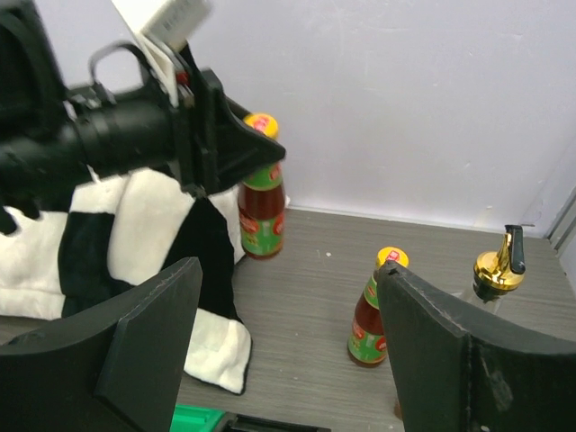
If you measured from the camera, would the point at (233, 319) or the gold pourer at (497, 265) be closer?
the gold pourer at (497, 265)
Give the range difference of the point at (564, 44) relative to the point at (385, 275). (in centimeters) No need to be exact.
roughly 39 centimetres
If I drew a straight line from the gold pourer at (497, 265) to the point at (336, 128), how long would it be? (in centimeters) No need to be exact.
roughly 41 centimetres
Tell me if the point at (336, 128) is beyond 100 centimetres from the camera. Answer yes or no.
no
